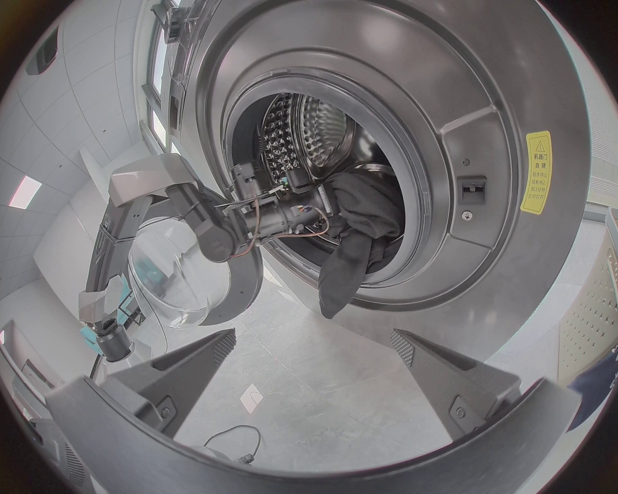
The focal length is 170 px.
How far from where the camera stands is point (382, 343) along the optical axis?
1.411ft

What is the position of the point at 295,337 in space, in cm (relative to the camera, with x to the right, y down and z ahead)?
(-5.2, 35.3, 60.2)

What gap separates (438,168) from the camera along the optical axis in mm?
97

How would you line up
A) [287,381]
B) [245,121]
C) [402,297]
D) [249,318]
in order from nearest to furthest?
[245,121], [402,297], [287,381], [249,318]

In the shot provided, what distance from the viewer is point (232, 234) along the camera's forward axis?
8.35 inches

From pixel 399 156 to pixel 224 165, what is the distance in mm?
306

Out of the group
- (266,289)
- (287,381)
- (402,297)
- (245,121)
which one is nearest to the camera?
(245,121)

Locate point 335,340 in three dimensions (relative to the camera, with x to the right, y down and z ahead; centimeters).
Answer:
(9.2, 31.7, 52.3)

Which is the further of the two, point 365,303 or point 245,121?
point 365,303

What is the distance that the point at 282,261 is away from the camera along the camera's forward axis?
0.44m

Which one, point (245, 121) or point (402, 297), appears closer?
point (245, 121)

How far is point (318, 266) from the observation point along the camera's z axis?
0.34 m

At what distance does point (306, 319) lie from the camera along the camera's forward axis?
0.65 m

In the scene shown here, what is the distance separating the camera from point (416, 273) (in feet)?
0.59

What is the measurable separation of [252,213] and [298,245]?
169 millimetres

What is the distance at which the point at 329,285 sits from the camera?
11.00 inches

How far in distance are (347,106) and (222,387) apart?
3.017 feet

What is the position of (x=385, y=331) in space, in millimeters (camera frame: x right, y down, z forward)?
(182, 202, 352)

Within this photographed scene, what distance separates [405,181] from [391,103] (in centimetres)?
6.0

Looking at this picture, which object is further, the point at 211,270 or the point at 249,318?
the point at 249,318

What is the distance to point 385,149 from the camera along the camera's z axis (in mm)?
109

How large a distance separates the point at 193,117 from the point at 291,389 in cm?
74.4

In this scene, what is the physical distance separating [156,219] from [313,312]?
0.61 meters
